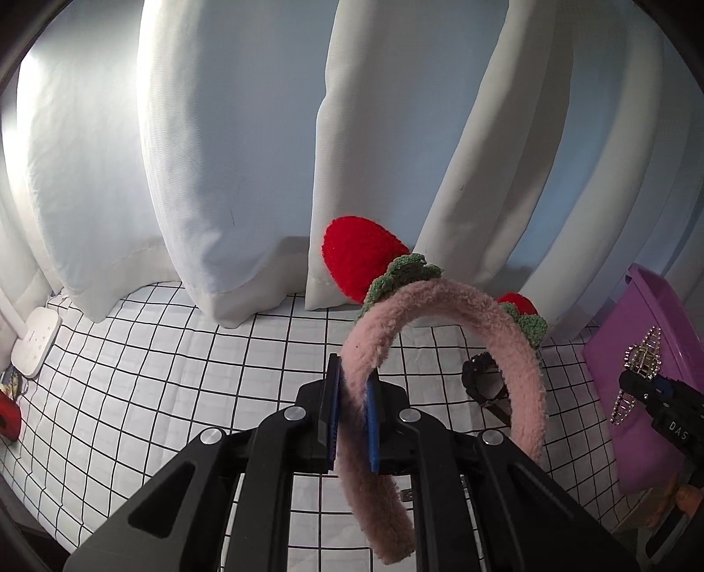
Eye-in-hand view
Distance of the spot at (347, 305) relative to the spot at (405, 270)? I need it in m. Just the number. 0.243
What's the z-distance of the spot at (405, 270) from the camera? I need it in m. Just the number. 0.128
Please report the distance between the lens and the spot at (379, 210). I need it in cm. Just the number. 25.0
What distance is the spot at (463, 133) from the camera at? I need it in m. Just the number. 0.167
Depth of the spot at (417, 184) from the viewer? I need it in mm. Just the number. 241
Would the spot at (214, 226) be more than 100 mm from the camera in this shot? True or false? true
